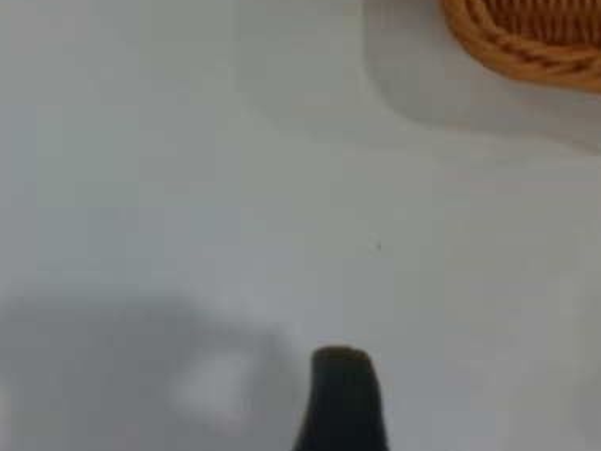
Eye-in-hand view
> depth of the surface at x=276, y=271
Roughly 0.436 metres
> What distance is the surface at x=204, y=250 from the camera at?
Roughly 0.432 metres
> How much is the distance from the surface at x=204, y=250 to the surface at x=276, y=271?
Roughly 0.033 metres
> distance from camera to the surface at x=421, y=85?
Roughly 0.454 metres
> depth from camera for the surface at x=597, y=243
Roughly 0.459 metres
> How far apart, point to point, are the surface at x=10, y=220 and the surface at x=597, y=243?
Roughly 0.265 metres
